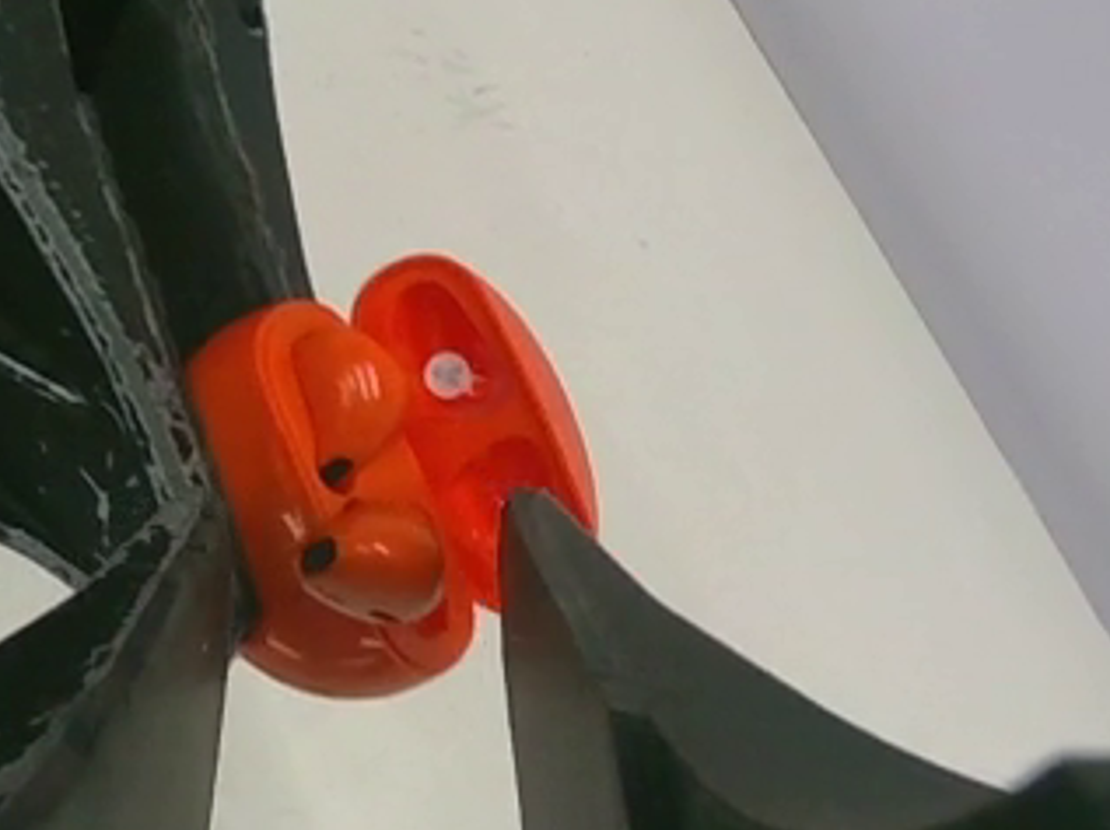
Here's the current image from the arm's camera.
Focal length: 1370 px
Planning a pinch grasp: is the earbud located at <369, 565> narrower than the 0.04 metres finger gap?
yes
